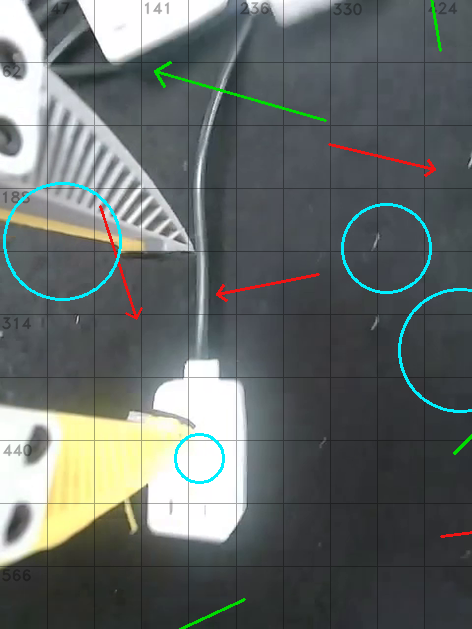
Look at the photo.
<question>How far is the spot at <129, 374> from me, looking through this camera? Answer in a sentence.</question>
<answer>The camera is 17.4 centimetres from the spot at <129, 374>.</answer>
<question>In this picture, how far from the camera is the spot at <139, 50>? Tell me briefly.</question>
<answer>Looks like 16.0 centimetres.</answer>
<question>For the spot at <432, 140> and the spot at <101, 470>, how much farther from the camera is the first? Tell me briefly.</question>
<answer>6.7 centimetres behind.</answer>
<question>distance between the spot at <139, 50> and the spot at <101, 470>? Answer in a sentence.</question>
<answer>The distance is about 14.2 centimetres.</answer>
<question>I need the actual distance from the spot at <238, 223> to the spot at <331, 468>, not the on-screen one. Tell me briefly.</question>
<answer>Roughly 9.6 centimetres.</answer>
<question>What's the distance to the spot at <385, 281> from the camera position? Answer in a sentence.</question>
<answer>The depth is 16.1 centimetres.</answer>
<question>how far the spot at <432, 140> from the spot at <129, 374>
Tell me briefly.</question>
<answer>Close to 14.1 centimetres.</answer>
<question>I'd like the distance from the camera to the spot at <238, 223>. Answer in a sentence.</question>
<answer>The depth is 16.9 centimetres.</answer>
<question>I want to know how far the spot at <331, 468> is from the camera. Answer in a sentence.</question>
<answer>The camera is 16.1 centimetres from the spot at <331, 468>.</answer>
